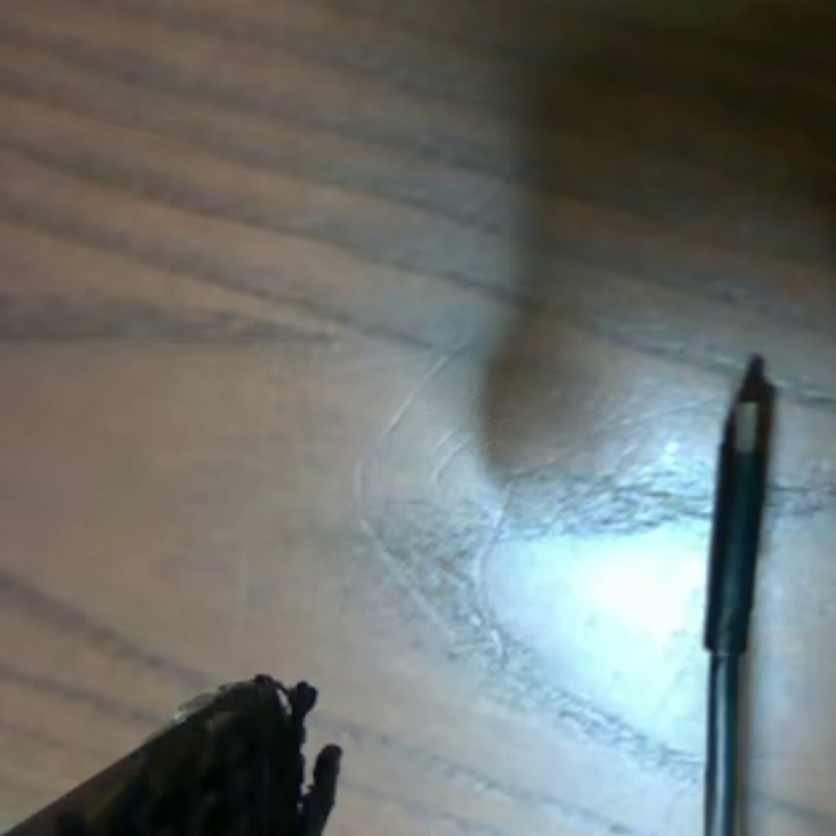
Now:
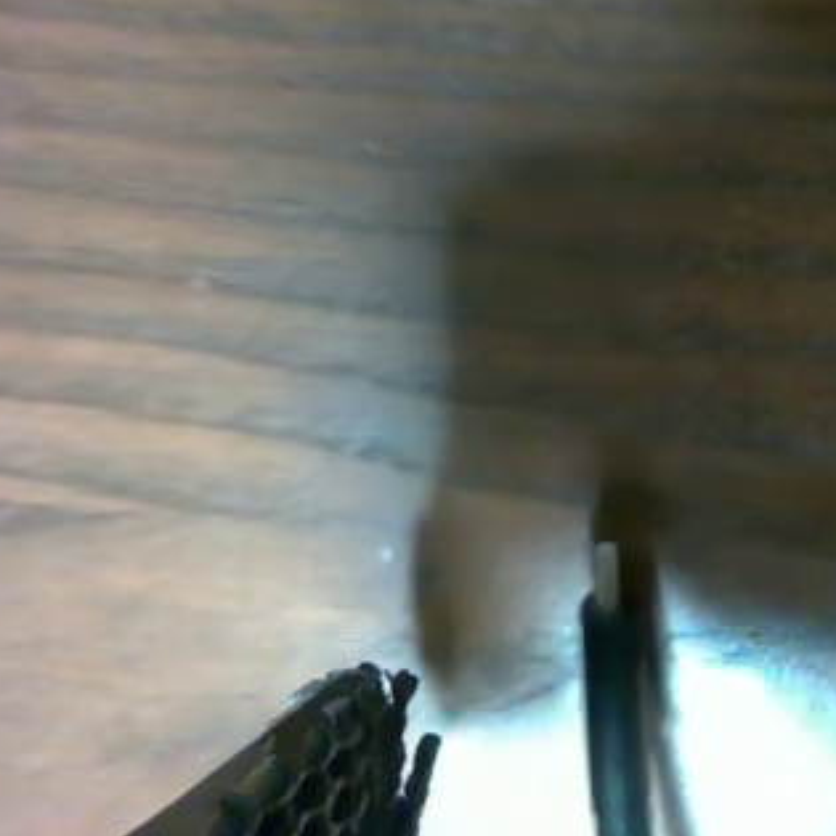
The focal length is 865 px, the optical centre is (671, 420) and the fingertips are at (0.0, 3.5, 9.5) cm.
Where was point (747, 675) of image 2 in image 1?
[826, 523]
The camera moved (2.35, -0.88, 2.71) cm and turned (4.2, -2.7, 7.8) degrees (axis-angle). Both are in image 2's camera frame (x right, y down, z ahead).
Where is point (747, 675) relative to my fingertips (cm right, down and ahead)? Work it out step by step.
Same point in image 1: (826, 523)
Lens distortion: small
With the camera's turn undone = (826, 523) rotated by (-4.2, 2.7, -7.8) degrees = (887, 564)
Parallax in x = 887 − 747 = 140 px
Pixels from centre = 887 − 671 = 216 px
Depth = (focal length × move right − pixels from centre × move ahead) / parallax = (865 × 2.35 − 216 × 2.71) / 140 = (2032.75 − 585.36) / 140 = 1447.39 / 140 = 10.3 cm
Right of the camera = (x − centre x) × depth / focal length = (747 − 671) × 10.3 / 865 = 0.9 cm
Down from the camera = (y − centre y) × depth / focal length = (675 − 420) × 10.3 / 865 = 3.0 cm
Offset = (right, down, depth) − fingertips = (0.9, 3.0, 10.3) − (0.0, 3.5, 9.5) = (0.9, -0.5, 0.8) cm
Between the fingers? maybe
